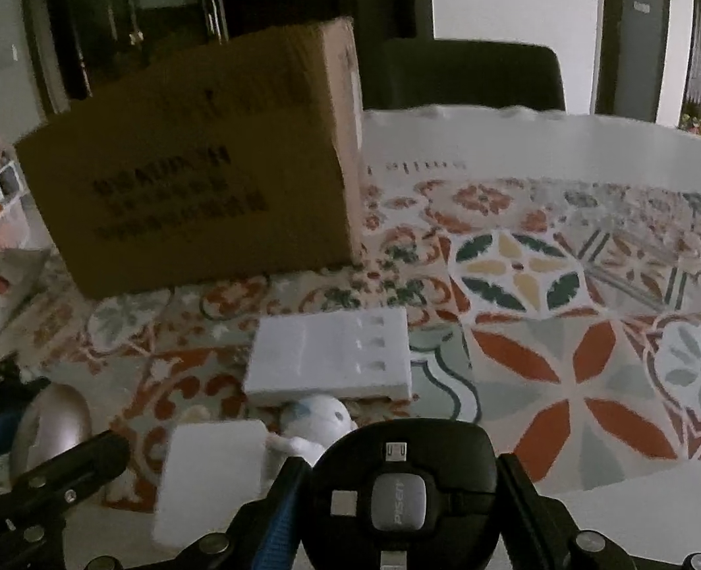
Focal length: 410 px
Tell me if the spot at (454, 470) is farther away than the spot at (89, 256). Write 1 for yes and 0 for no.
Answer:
0
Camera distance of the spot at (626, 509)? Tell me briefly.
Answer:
It's about 11.2 cm away.
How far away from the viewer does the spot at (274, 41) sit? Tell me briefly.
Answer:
17.2 cm, roughly.
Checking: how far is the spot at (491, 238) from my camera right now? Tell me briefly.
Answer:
26.9 cm, roughly.
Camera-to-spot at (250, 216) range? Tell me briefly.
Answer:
It's 23.7 cm away.
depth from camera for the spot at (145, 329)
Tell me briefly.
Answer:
I'd estimate 24.7 cm.
